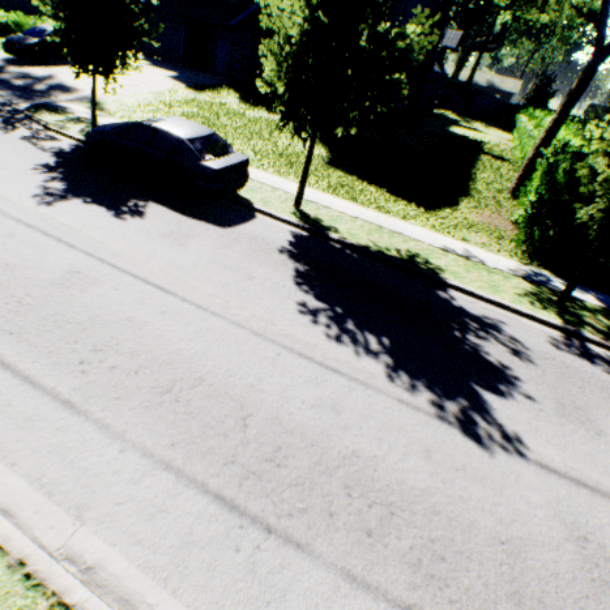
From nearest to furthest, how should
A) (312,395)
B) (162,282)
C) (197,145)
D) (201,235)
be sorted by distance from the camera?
(312,395), (162,282), (201,235), (197,145)

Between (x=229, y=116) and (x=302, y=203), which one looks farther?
(x=229, y=116)

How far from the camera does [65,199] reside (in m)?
9.14

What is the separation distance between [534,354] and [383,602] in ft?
20.0

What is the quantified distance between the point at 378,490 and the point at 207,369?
2.67 meters

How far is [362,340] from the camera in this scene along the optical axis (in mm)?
7428

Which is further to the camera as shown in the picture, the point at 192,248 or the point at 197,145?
the point at 197,145

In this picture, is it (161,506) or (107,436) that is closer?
(161,506)

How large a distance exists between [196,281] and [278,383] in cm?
281

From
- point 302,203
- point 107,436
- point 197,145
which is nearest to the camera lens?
point 107,436

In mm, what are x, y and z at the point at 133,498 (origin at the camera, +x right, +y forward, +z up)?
(-1716, 4124, -1920)

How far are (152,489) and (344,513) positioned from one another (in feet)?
6.68

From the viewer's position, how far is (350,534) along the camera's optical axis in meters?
4.46

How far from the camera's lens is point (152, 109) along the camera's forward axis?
1834 centimetres

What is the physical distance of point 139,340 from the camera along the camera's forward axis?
596cm

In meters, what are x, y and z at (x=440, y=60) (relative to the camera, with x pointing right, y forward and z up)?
(12.12, 37.90, 22.09)

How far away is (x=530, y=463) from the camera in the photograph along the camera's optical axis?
6.02 metres

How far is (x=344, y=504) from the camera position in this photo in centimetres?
472

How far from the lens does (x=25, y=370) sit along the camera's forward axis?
500 centimetres

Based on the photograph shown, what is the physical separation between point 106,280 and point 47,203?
3.46 m

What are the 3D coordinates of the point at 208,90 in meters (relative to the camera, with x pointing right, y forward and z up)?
(-5.52, 22.74, 12.16)

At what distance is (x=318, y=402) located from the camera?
5.88 meters

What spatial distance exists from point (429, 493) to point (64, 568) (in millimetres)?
3841
